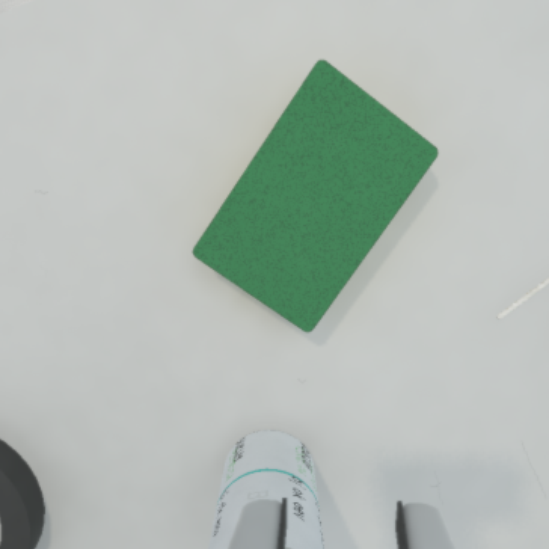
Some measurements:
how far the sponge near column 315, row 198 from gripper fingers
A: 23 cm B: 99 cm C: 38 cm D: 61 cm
A: 23 cm
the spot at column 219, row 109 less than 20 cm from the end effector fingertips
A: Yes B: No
B: No
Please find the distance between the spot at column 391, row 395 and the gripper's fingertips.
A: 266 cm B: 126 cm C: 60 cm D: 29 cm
D: 29 cm
